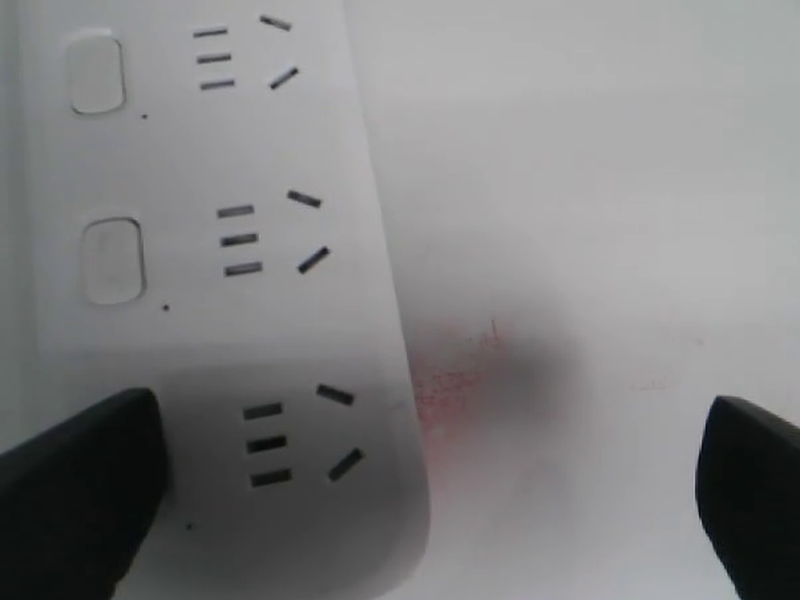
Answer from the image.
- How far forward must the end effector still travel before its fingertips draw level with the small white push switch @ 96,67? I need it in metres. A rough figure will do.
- 0.04 metres
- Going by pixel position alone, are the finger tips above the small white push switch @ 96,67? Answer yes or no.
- no
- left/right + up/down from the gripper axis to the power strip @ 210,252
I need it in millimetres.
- left 44 millimetres; up 36 millimetres
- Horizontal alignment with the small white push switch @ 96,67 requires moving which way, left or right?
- left
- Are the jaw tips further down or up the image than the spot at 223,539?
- up
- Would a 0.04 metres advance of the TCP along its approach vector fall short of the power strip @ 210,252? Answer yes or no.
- no
